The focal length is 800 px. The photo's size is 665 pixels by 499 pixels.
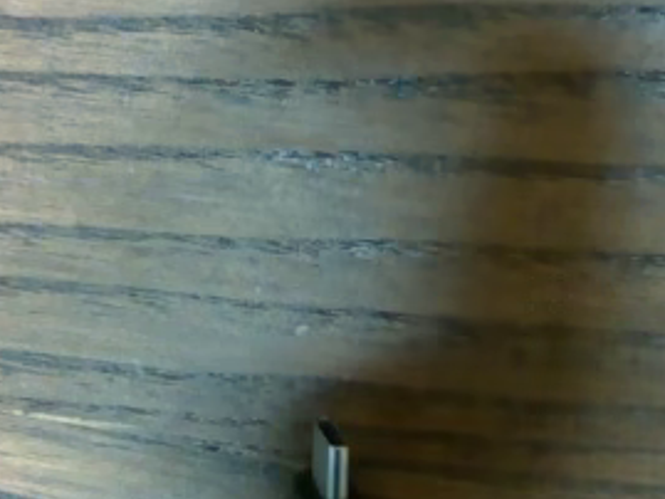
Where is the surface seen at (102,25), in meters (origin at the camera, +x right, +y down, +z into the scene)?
(-0.024, -0.024, 0.088)

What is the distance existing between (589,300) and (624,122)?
0.02 meters

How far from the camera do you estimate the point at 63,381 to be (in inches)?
3.79

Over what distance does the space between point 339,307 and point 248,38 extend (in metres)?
0.03

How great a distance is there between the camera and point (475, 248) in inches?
3.38

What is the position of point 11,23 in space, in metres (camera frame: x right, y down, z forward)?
(-0.035, -0.024, 0.089)

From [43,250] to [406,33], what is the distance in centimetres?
4.8

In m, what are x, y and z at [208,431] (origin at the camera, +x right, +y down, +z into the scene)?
(-0.015, 0.022, 0.095)

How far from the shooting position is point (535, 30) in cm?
8.1

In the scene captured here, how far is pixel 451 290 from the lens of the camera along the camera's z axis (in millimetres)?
87

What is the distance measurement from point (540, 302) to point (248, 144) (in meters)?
0.04

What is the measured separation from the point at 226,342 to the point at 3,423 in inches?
1.23

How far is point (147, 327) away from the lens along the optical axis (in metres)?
0.09

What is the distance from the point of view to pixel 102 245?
3.64 inches

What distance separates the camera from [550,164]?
0.08m

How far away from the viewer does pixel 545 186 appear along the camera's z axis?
0.08 meters

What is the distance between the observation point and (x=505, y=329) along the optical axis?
0.09 m
